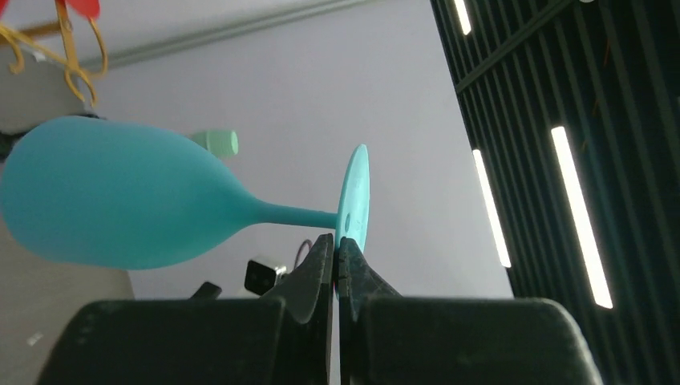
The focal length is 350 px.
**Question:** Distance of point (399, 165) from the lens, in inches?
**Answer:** 36.1 inches

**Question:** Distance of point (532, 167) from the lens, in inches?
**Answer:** 98.8 inches

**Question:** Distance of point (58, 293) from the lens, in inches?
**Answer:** 24.4 inches

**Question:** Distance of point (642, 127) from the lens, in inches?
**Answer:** 62.2 inches

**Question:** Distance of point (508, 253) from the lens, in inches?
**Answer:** 125.4 inches

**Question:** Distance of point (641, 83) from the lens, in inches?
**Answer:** 61.7 inches

